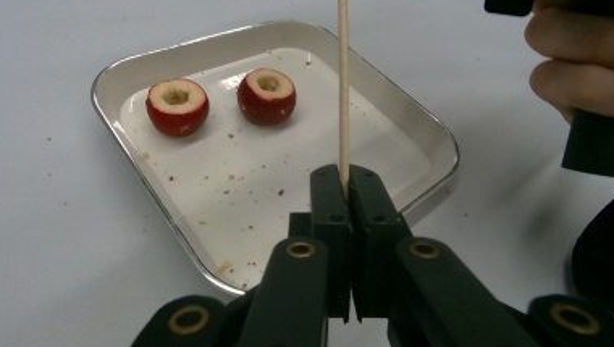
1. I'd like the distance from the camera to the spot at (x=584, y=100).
The distance between the lens and the spot at (x=584, y=100) is 116 millimeters.
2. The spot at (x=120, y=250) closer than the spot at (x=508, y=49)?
yes
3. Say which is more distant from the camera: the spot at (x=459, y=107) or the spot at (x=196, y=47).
Checking the spot at (x=459, y=107) against the spot at (x=196, y=47), the farther from the camera turns out to be the spot at (x=459, y=107).
